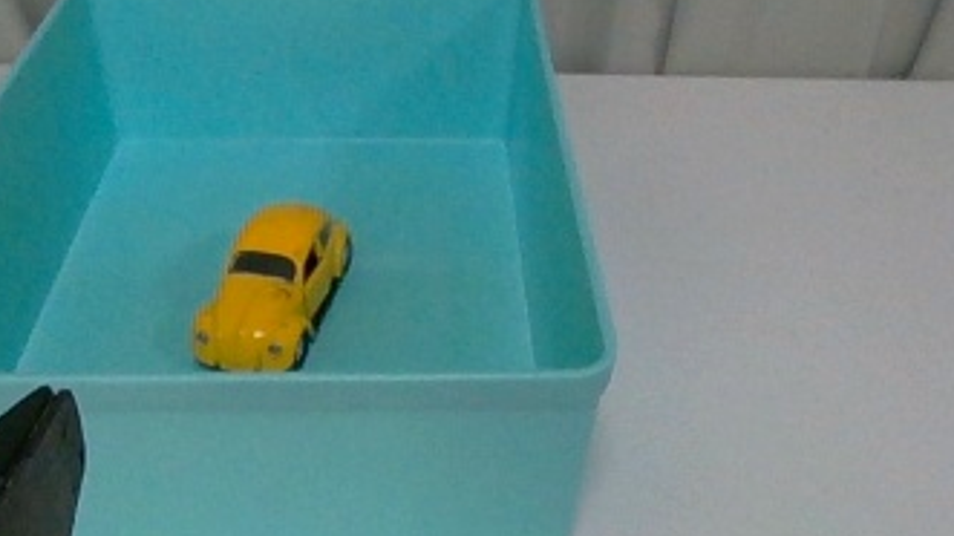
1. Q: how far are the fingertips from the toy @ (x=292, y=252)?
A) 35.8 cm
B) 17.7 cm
A
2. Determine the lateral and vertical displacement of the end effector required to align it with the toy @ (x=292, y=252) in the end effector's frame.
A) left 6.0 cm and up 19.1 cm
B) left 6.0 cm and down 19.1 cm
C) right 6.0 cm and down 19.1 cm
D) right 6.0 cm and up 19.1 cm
B
